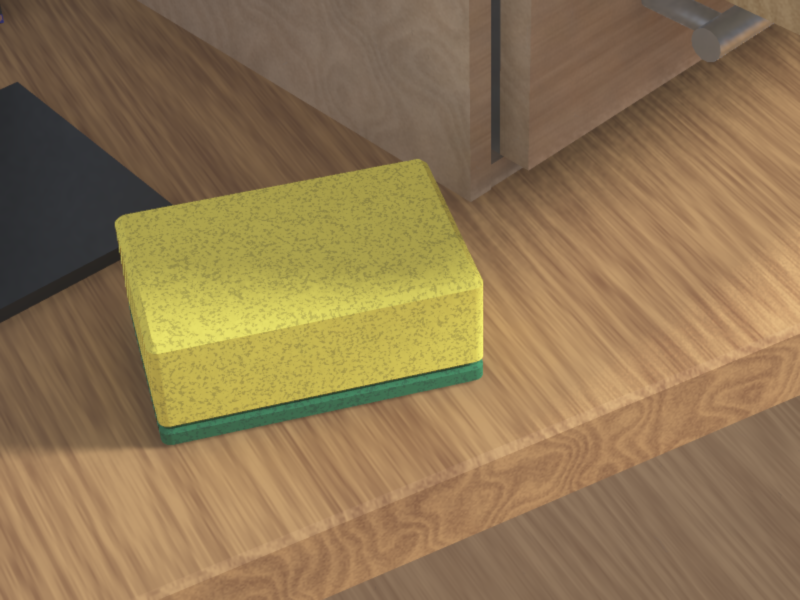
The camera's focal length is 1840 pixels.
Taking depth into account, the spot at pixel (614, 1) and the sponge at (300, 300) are 14.5 cm apart.
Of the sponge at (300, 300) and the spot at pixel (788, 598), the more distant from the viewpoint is the spot at pixel (788, 598).
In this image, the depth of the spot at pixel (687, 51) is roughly 59.1 cm.
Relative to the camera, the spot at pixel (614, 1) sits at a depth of 54.8 cm.
